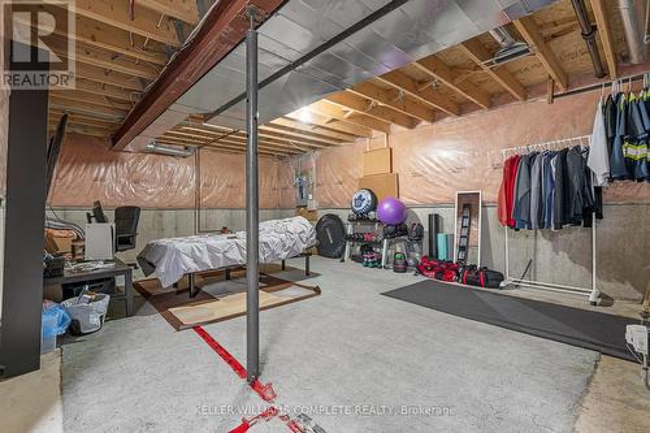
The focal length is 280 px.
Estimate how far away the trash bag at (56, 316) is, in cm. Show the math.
Opposite edges: (56, 303), (56, 336)
True size ≈ 27.4 cm
Apparent size = 336 − 303 = 33 px
Depth = focal length × true size ÷ apparent size = 280 × 27.4 ÷ 33 = 232.5 cm
